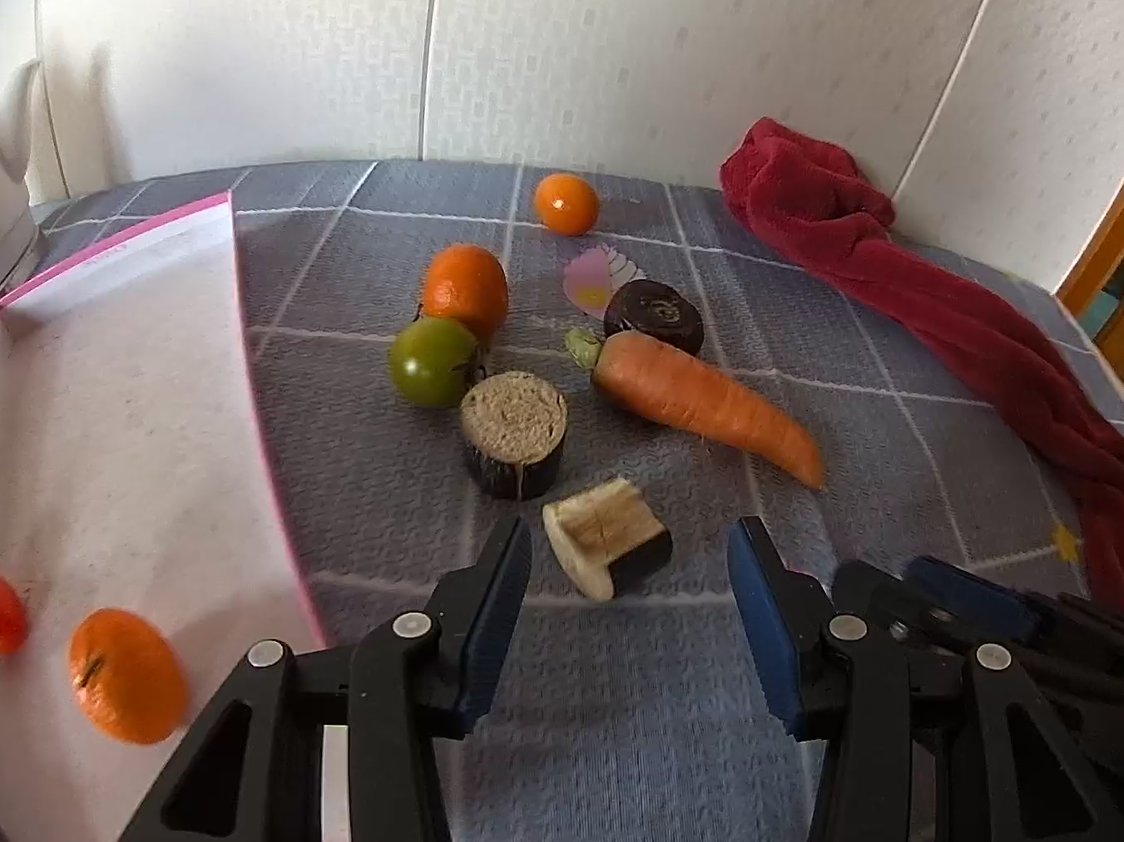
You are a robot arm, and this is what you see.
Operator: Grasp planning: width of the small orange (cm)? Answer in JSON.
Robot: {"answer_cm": 3.7}
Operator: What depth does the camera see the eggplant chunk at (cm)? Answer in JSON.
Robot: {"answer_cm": 15.5}
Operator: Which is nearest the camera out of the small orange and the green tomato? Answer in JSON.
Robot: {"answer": "green tomato"}
